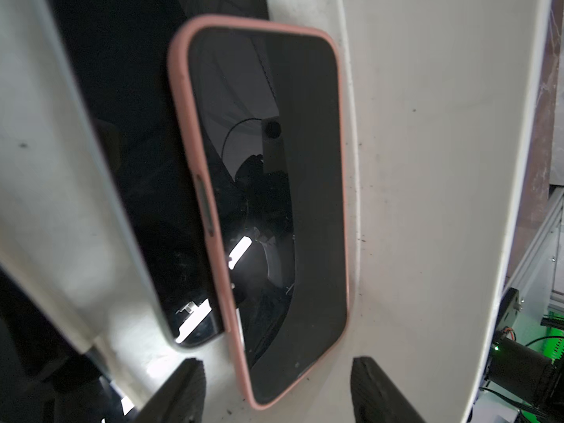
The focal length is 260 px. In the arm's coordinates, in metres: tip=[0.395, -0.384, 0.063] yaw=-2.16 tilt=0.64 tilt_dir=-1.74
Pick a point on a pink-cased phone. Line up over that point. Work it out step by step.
Pink-cased phone: at (180, 81)
Going straight down, the gripper lands at: (228, 314)
Gap right in the picture ≈ -0.021 m
Gap up in the picture ≈ 0.091 m
Picture right, in the arm's axes = (cos(yaw), sin(yaw)) = (cos(-2.16), sin(-2.16)) = (-0.556, -0.831)
Picture up, in the arm's axes = (-sin(yaw), cos(yaw)) = (0.831, -0.556)
Move = gap right · picture right + gap up · picture up = -0.021 · (-0.556, -0.831) + 0.091 · (0.831, -0.556) = (0.087, -0.033) m
Target = tip + move = (0.395, -0.384) + (0.087, -0.033) = (0.482, -0.417) m
Length of the move = √(0.087² + (-0.033)²) = 0.093 m
Lined up before moving (within 0.02 m)? 0.093 ≥ 0.02, so no
